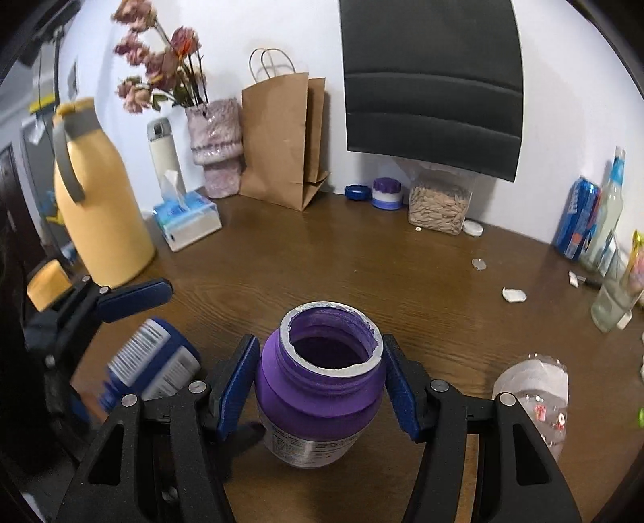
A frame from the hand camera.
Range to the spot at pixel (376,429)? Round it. 0.16m.
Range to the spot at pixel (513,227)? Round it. 0.38m.
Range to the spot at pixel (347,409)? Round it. 0.08m.
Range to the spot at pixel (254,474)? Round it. 0.13m.
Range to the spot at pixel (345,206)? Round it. 0.45m.
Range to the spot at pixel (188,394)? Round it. 0.06m.
